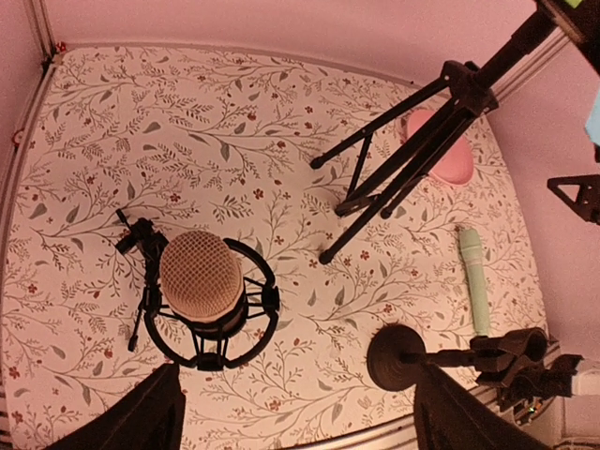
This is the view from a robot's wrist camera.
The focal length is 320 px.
**Question:** Distance from the end of the fingers to the small tripod holder at x=470, y=83, please. Use cm. Answer in a sentence.
**Answer:** From the end effector fingertips to the small tripod holder at x=470, y=83 it is 27.7 cm.

